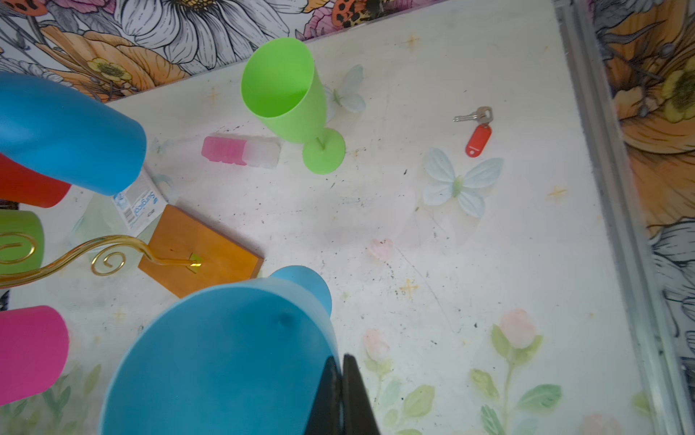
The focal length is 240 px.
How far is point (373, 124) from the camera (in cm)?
38.8
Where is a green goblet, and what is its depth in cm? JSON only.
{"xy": [276, 94], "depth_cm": 28.9}
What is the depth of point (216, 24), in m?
0.430
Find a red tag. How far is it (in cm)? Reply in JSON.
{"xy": [481, 135], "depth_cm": 34.6}
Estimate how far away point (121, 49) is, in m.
0.457
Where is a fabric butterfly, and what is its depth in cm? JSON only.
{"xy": [454, 186], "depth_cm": 34.9}
